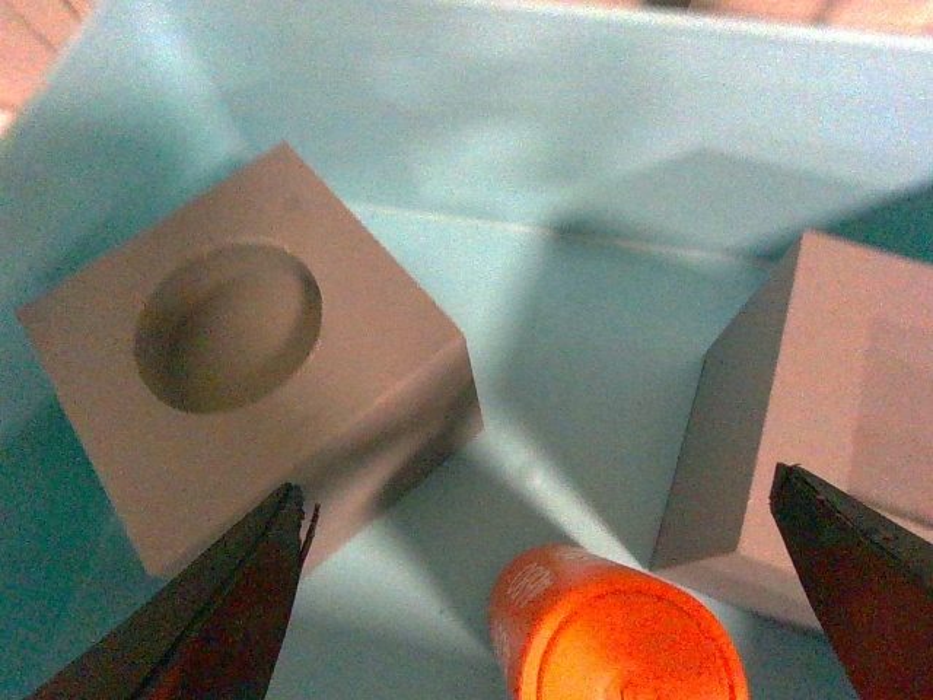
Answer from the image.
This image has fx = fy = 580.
Q1. Give me the range from the camera to the orange cylinder at x=620, y=635. Report lengths in inches.
A1. 4.4 inches

Q2. The orange cylinder at x=620, y=635: lateral and vertical shift needed to align the TCP (inches)?
A2. 0.9 inches to the right / 1.3 inches down

